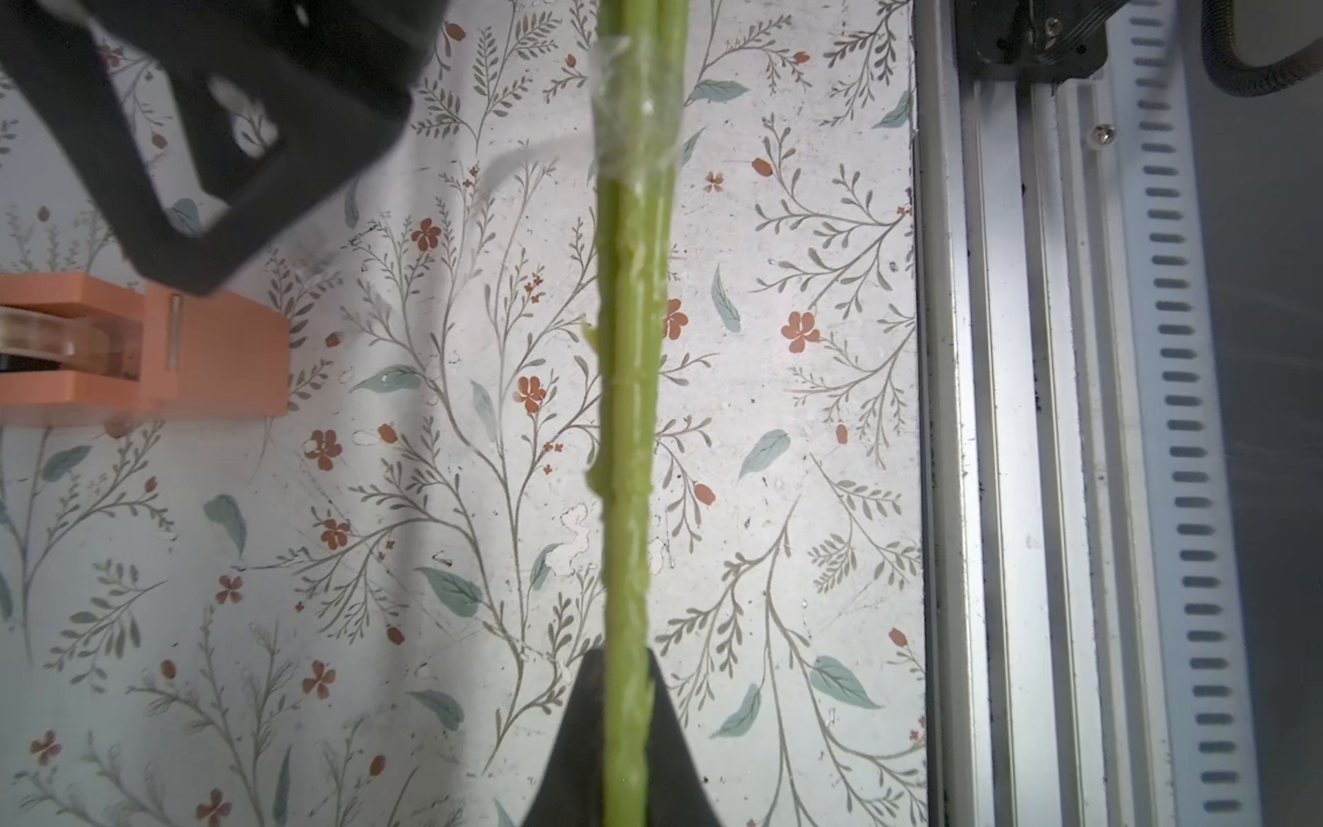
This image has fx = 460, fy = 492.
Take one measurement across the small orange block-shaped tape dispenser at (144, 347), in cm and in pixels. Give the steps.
True size ≈ 4.2 cm
Edge pixels: (144, 294), (144, 420)
Size in the image = 420 − 294 = 126 px
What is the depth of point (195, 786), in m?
0.196
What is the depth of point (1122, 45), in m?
0.242
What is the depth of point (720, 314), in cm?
22.5
